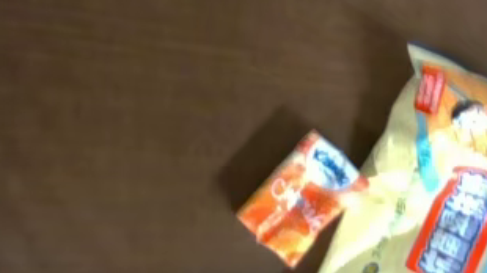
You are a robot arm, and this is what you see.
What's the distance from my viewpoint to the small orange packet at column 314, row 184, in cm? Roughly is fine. 32 centimetres
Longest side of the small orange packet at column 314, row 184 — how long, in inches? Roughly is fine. 3 inches
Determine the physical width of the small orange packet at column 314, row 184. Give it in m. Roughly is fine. 0.05 metres
